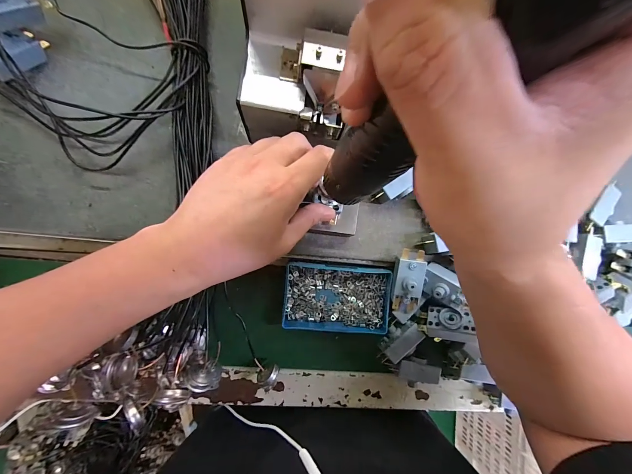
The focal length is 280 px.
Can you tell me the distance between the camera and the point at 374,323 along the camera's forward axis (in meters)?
0.309

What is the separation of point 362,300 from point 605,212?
0.276m

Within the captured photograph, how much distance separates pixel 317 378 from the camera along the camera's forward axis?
31.0 centimetres

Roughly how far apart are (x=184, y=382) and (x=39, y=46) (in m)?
0.346

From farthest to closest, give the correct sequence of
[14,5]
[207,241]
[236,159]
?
1. [14,5]
2. [236,159]
3. [207,241]

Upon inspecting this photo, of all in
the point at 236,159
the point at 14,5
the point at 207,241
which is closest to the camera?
the point at 207,241

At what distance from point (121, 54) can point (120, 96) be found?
4.1 centimetres

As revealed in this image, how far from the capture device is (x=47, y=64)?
0.912 feet

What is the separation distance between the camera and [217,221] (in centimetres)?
17.4

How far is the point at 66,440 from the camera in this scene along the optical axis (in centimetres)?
52.6

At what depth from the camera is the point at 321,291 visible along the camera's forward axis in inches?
12.33

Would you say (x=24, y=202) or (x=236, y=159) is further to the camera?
(x=24, y=202)

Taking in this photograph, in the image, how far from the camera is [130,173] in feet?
0.906

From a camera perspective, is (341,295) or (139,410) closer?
(139,410)

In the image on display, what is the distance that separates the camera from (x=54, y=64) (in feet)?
0.912

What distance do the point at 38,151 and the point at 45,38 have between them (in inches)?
4.47

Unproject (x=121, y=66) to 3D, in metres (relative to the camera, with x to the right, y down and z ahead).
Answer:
(-0.200, -0.176, 0.284)

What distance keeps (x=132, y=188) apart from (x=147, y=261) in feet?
0.498

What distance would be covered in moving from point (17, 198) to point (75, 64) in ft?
0.475

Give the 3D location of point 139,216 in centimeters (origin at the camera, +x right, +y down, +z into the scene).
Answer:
(-17.7, -2.0, 27.6)

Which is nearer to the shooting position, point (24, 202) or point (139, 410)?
point (139, 410)

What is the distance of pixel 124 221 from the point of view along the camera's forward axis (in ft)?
0.898

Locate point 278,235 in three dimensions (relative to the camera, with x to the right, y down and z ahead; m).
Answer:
(-0.027, -0.001, 0.195)
